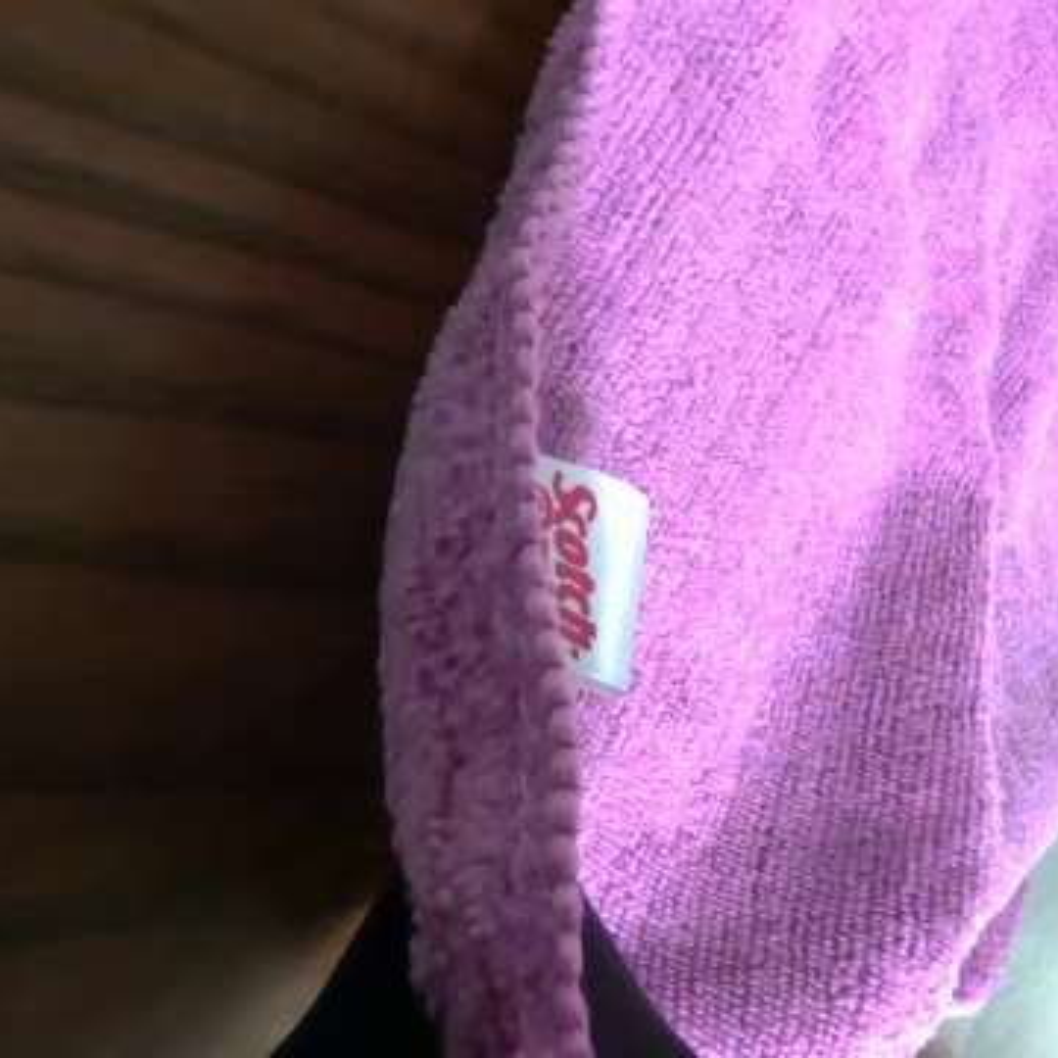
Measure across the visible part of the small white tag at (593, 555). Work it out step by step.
Actual size ≈ 2.3 cm
Opposite edges: (593, 471), (593, 686)
Apparent size = 686 − 471 = 215 px
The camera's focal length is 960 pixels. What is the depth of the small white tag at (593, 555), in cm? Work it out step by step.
Depth = focal length × actual size ÷ apparent size = 960 × 2.3 ÷ 215 = 10.3 cm
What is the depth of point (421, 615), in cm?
8.0
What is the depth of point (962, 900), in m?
0.13
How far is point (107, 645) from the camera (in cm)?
7.5
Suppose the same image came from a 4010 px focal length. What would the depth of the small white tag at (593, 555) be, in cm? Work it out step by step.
Depth = focal length × actual size ÷ apparent size = 4010 × 2.3 ÷ 215 = 42.9 cm
